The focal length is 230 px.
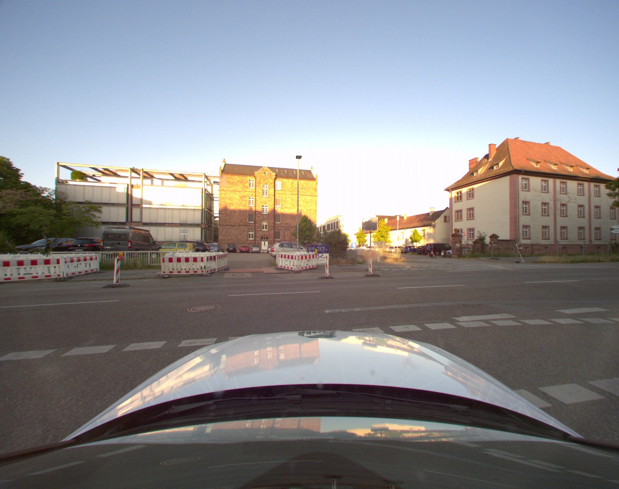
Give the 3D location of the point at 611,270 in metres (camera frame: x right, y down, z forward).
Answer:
(18.46, 1.65, 14.35)

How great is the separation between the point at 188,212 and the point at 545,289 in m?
54.4

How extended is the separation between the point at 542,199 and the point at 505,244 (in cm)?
961

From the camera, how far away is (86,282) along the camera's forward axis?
406 inches

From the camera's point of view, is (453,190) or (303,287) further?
(453,190)

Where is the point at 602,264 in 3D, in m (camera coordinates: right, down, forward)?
(23.04, 1.66, 18.50)

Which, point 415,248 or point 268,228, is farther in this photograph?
point 268,228

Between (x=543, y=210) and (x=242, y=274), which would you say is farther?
(x=543, y=210)

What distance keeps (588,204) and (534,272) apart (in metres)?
37.8

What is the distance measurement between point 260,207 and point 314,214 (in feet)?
42.2

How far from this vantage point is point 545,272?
42.2 ft

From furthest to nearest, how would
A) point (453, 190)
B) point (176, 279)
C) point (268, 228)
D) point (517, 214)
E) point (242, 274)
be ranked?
point (268, 228) > point (453, 190) > point (517, 214) > point (242, 274) > point (176, 279)

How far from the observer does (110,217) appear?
45.9 meters

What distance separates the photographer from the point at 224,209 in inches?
2014

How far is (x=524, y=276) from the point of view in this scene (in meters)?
11.1

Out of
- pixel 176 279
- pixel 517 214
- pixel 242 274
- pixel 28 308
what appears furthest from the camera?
pixel 517 214

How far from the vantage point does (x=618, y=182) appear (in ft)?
73.6

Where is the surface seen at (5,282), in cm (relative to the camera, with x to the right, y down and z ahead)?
(-1346, 170, 1012)

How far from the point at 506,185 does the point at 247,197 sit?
1830 inches

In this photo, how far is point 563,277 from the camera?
10903 mm

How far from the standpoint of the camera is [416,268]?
52.9 ft

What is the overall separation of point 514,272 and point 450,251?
2191 cm

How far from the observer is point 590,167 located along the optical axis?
3665cm
